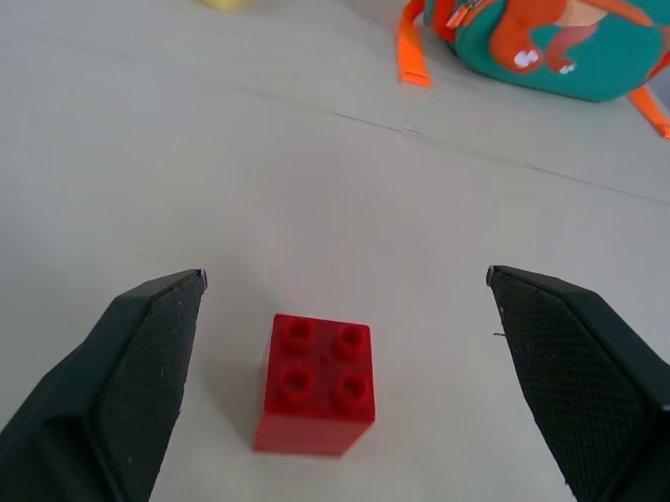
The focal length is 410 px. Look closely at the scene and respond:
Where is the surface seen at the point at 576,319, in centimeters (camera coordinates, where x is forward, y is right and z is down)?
(7.0, 4.2, 1.2)

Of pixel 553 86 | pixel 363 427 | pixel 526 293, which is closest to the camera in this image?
pixel 526 293

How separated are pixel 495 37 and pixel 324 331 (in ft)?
1.05

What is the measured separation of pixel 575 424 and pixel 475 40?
350mm

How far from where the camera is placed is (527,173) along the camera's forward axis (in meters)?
0.29

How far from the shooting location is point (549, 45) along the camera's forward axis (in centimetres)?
34.8

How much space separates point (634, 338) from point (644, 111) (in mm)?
469

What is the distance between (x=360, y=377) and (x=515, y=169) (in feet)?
0.74

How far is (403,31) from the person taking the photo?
0.40m

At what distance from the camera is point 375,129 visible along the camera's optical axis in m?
0.28

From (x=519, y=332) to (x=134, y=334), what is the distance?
0.08m

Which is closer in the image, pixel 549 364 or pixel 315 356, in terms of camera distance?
pixel 549 364

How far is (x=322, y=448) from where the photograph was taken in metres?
0.13

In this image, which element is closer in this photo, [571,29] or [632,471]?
[632,471]

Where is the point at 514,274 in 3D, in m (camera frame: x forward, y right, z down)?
(0.092, 0.041, 0.006)

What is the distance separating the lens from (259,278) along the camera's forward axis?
0.556 feet

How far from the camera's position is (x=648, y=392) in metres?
0.06

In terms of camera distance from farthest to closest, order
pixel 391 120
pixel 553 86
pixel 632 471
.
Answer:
pixel 553 86
pixel 391 120
pixel 632 471

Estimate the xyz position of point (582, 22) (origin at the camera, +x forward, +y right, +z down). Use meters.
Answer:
(0.344, 0.210, -0.188)

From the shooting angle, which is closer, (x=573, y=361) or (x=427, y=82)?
(x=573, y=361)

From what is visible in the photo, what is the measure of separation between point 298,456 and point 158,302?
0.08m

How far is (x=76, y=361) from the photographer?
0.06m

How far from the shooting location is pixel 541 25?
0.34m
